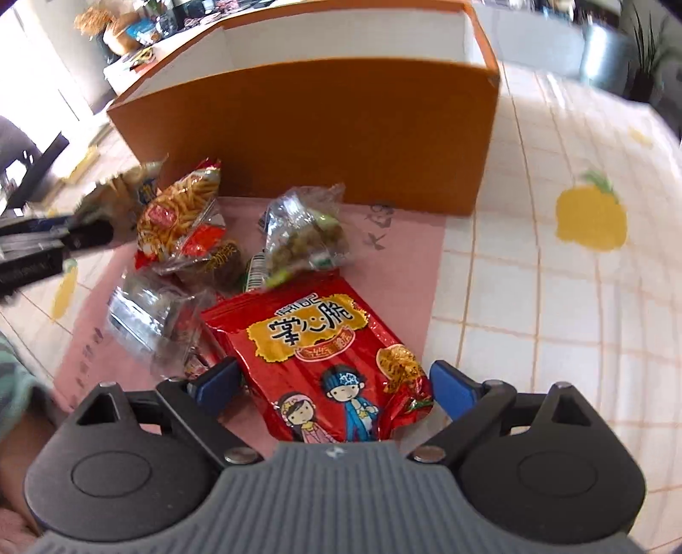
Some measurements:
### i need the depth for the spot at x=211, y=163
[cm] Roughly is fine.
21 cm

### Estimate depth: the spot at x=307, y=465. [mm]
55 mm

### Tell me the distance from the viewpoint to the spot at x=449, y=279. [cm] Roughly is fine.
19 cm

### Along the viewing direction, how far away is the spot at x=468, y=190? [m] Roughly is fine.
0.19 m

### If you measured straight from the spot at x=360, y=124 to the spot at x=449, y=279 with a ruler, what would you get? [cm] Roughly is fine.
11 cm

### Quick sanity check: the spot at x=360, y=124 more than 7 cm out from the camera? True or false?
true

